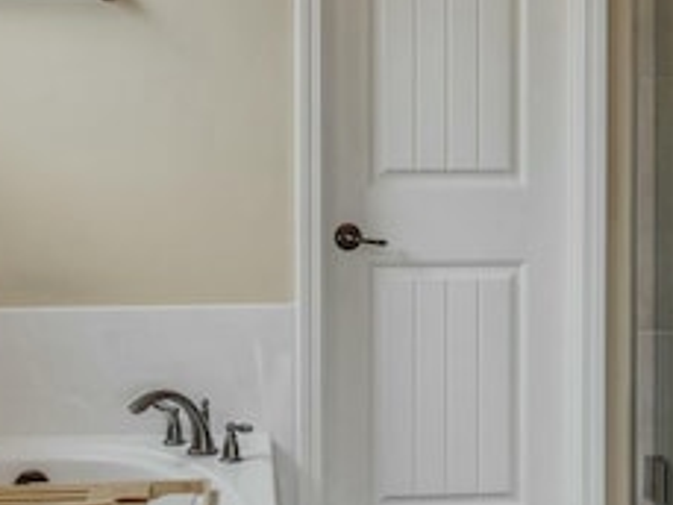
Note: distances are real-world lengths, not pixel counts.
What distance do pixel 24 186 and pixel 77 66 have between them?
0.30 meters

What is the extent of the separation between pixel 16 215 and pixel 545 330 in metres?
1.28

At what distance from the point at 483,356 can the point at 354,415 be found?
344 mm

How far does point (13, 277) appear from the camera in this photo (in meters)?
2.48

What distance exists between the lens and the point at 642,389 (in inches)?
102

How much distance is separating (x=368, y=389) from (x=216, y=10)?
0.98m

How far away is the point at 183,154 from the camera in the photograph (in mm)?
2472

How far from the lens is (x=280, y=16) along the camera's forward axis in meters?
2.45

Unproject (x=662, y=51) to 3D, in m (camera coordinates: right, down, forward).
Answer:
(0.77, -0.47, 2.45)

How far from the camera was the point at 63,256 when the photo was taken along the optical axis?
248 cm

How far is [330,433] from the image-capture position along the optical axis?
263 cm

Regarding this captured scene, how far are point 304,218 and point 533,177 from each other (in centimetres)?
58

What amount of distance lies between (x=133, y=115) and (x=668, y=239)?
4.19 feet

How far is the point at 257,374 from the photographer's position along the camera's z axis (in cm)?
253

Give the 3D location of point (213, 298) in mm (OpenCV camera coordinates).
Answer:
(-284, 100, 2516)

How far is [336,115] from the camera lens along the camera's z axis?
2538 millimetres

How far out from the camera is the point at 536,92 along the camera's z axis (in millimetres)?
2557

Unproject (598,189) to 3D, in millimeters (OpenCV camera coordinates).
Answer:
(627, -153, 2531)
